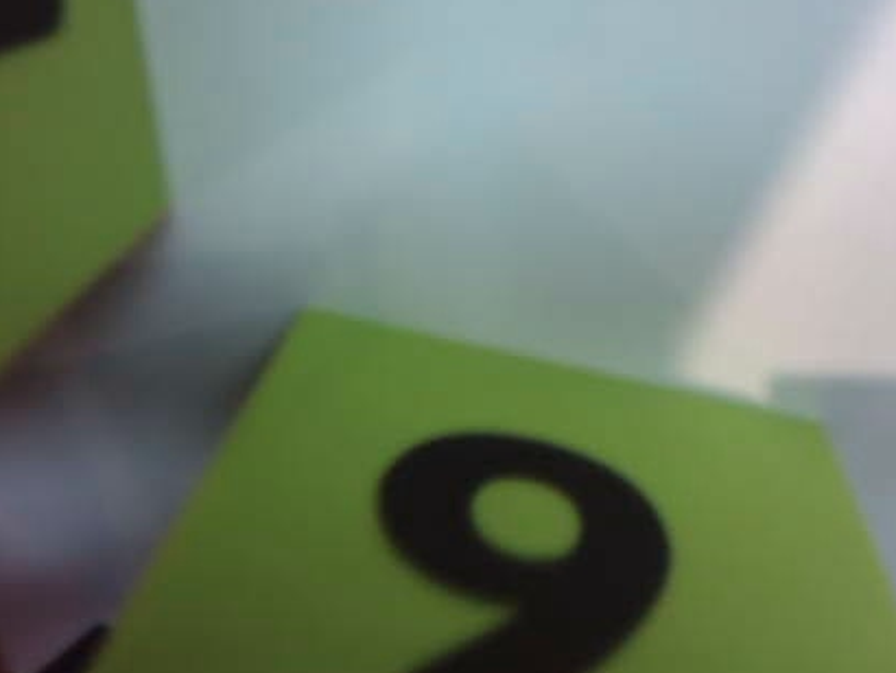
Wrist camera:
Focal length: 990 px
1. Robot, how far up or down in your own frame do you need to shift to line up with the green block near 326,630?
(A) up: 31mm (B) down: 31mm
(A) up: 31mm
2. How far is the green block near 326,630 laterally from where the fingertips are (mm)?
Left: 3mm.
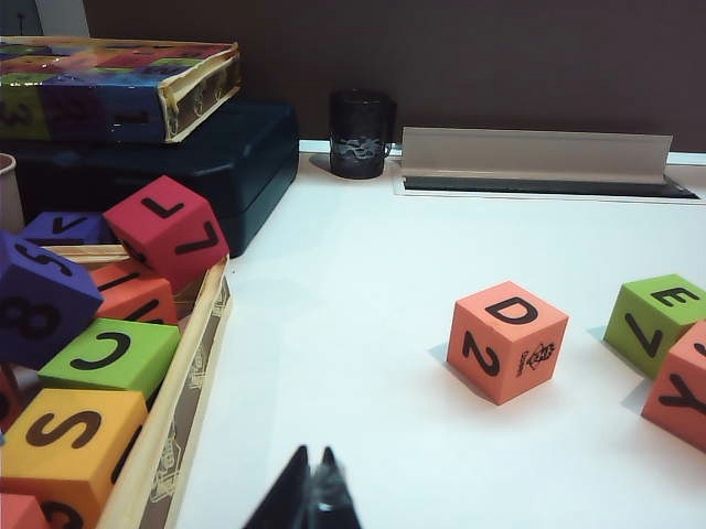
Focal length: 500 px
3. How far is the green block near 116,355 laterally from where the fingertips are?
(A) right: 122mm (B) left: 122mm
(B) left: 122mm
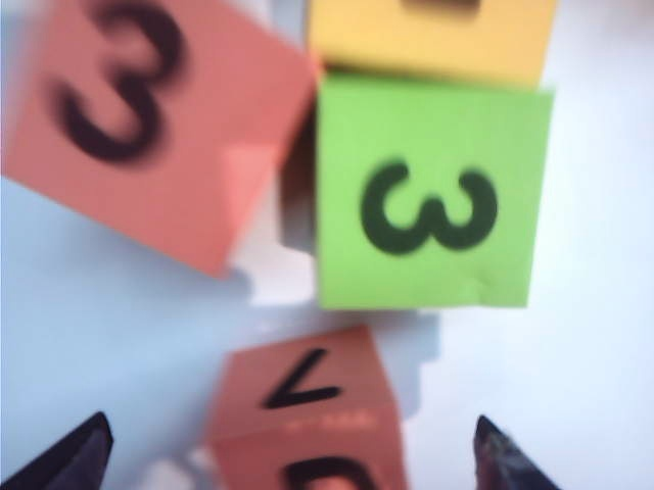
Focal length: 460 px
4. How far is the green block near 430,167 laterally from where the fingertips are?
(A) right: 30mm (B) left: 30mm
(A) right: 30mm
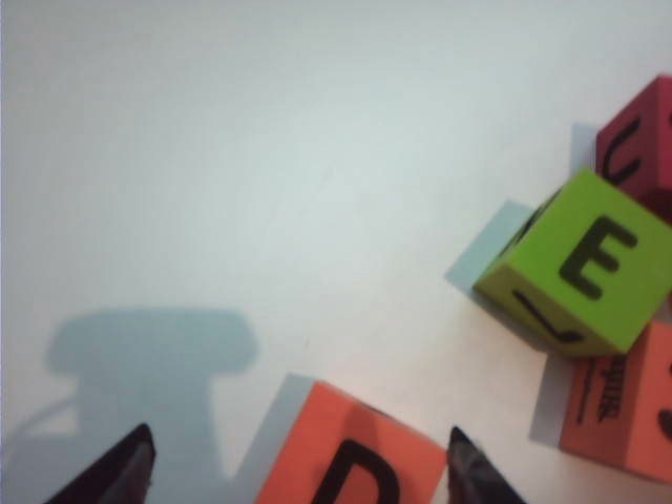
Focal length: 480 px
5. How far is the red-orange block near 620,408 laterally from where the fingertips are?
(A) right: 104mm (B) left: 104mm
(A) right: 104mm
